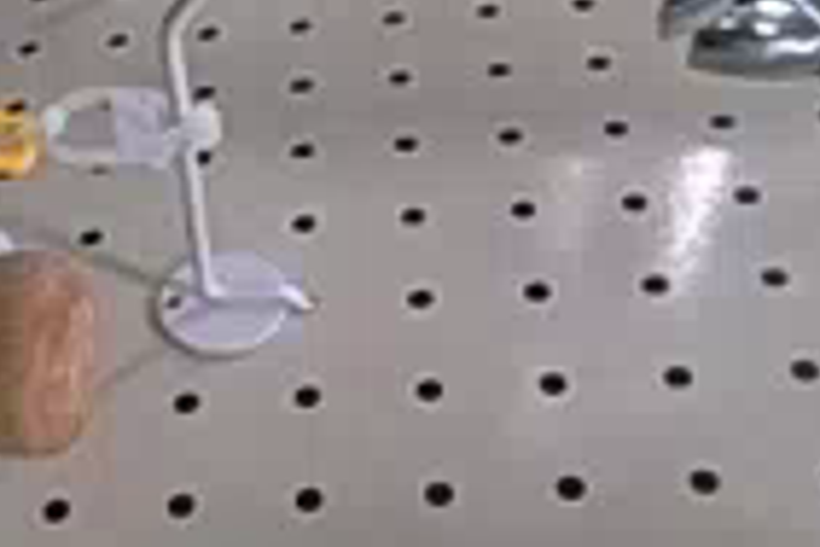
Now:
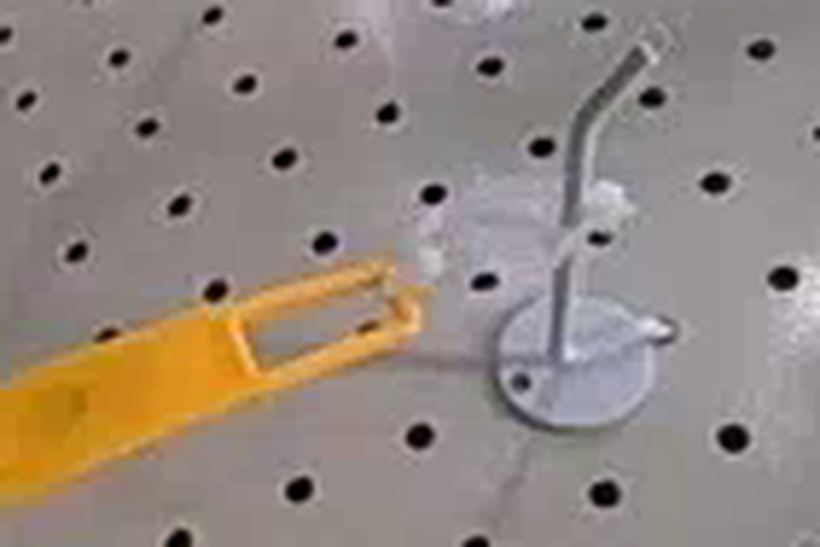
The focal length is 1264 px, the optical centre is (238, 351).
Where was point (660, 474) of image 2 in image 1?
[237, 402]
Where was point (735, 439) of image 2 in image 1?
[309, 397]
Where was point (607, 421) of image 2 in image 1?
[222, 351]
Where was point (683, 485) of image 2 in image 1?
[249, 416]
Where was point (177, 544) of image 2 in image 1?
out of view
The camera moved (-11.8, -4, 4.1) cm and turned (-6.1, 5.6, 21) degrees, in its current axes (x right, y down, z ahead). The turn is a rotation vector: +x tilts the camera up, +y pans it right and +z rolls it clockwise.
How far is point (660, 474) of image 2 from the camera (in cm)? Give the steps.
Match in image 1: (237, 402)
Lens distortion: small
Without the rotation = (237, 402) rotated by (6.1, -5.6, -21) degrees = (110, 290)
Shift in x = 110 - 660 = -550 px
Pixels from centre = 110 - 238 = -128 px
Depth = (focal length × move right - pixels from centre × move ahead) / shift = (1264 × (-11.8) - (-128) × 4.1) / (-550) = (-14915.2 - (-524.8)) / (-550) = -14390.4 / (-550) = 26.2 cm
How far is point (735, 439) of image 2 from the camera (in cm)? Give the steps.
Match in image 1: (309, 397)
Lens distortion: small
Without the rotation = (309, 397) rotated by (6.1, -5.6, -21) degrees = (175, 259)
Shift in x = 175 - 735 = -560 px
Pixels from centre = 175 - 238 = -63 px
Depth = (focal length × move right - pixels from centre × move ahead) / shift = (1264 × (-11.8) - (-63) × 4.1) / (-560) = (-14915.2 - (-258.3)) / (-560) = -14656.9 / (-560) = 26.2 cm
